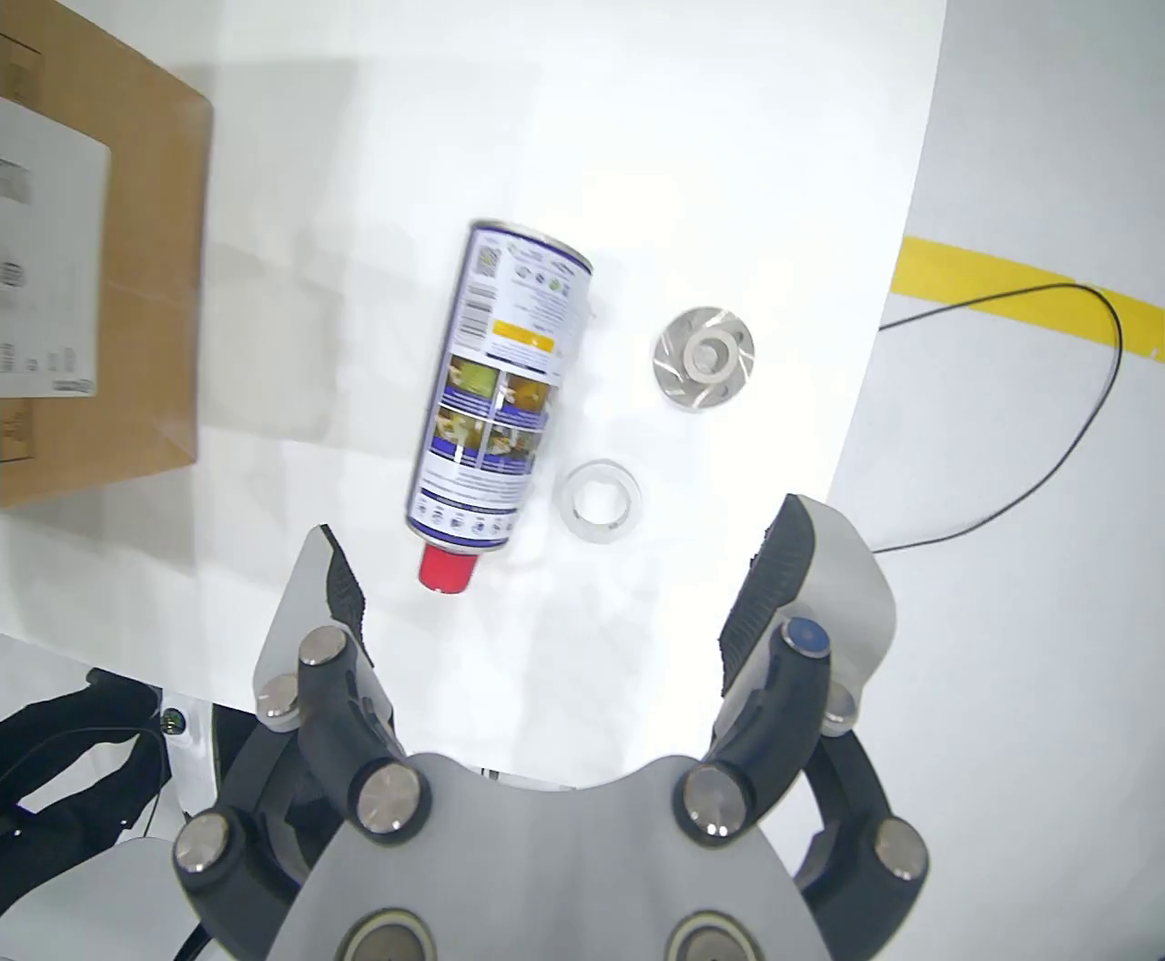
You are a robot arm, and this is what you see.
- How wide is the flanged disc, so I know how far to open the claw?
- 6.0 centimetres
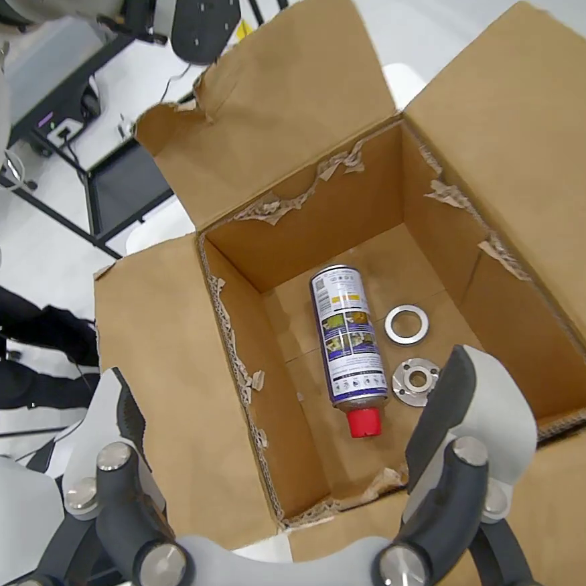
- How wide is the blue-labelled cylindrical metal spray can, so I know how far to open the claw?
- 6.1 centimetres
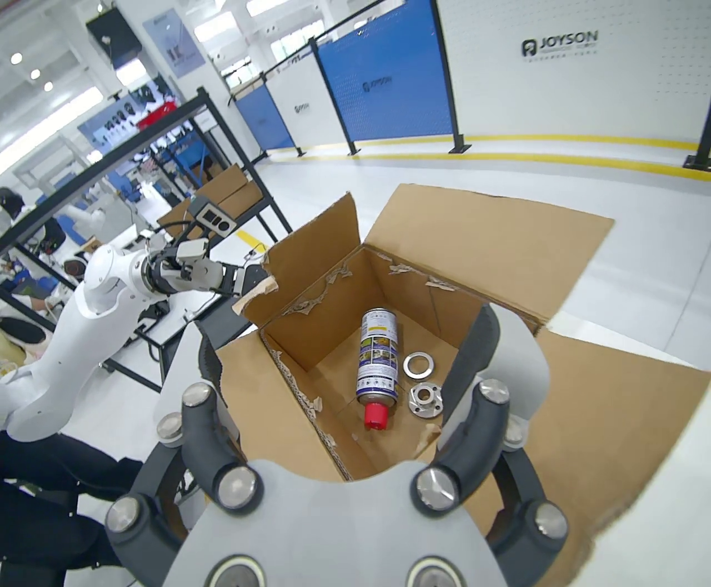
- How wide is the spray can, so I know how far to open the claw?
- 6.4 centimetres
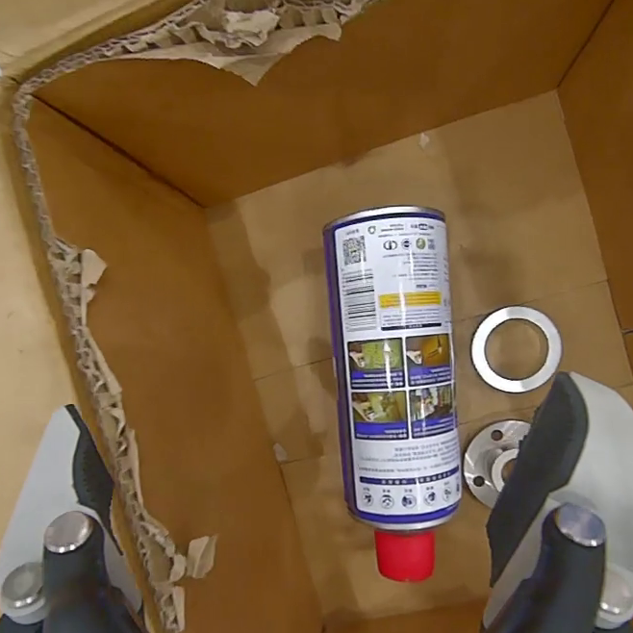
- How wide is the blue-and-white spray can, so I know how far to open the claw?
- 6.0 centimetres
